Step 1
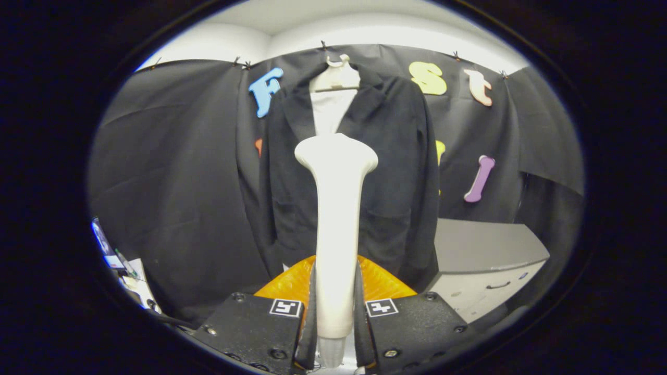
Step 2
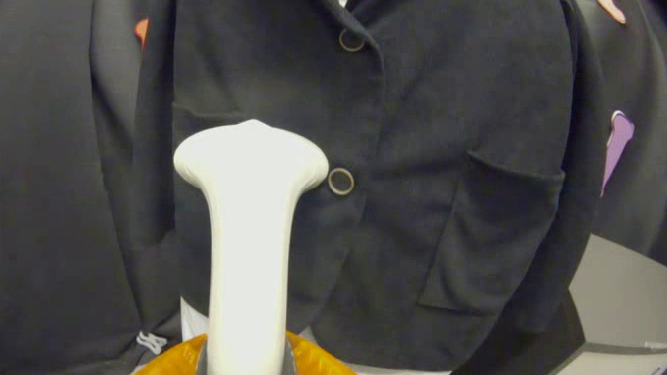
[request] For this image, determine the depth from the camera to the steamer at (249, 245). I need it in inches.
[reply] 5.1 inches.
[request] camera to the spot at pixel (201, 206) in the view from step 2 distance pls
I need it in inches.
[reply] 11.2 inches.
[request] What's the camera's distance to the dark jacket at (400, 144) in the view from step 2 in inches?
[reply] 9.3 inches.
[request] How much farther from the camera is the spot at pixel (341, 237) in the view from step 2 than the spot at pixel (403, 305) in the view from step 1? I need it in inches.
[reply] 7.9 inches.
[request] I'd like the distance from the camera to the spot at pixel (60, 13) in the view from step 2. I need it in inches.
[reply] 18.2 inches.
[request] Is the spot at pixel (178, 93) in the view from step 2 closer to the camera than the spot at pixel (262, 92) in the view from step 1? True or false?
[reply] True.
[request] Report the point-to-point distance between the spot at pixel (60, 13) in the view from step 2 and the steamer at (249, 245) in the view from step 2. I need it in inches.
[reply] 35.1 inches.
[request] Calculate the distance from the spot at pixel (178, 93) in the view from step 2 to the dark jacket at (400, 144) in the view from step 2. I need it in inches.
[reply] 8.1 inches.
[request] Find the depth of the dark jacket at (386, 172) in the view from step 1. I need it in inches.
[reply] 12.9 inches.
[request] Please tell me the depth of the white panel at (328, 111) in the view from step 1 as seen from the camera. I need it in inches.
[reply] 13.8 inches.
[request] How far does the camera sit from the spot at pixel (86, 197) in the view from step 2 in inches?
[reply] 28.8 inches.
